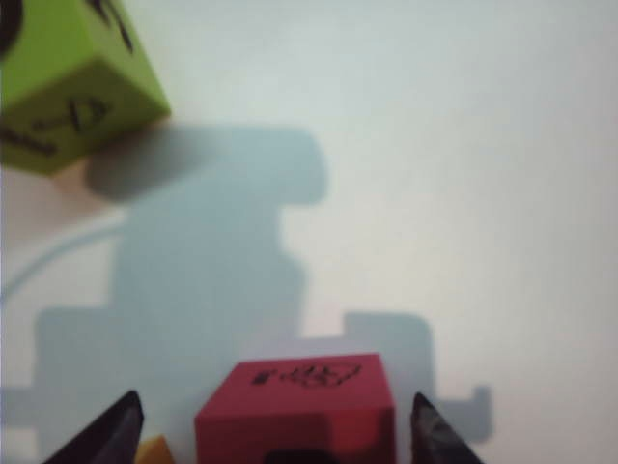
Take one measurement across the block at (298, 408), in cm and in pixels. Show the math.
Physical size ≈ 5.0 cm
Opposite edges: (202, 408), (394, 408)
Size in pixels = 394 − 202 = 192 px
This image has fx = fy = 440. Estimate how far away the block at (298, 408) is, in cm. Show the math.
Depth = focal length × physical size ÷ size in pixels = 440 × 5.0 ÷ 192 = 11.5 cm
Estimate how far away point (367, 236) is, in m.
0.157
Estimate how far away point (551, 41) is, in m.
0.152
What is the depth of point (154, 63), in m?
0.160
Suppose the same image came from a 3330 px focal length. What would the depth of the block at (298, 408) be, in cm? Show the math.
Depth = focal length × physical size ÷ size in pixels = 3330 × 5.0 ÷ 192 = 86.7 cm
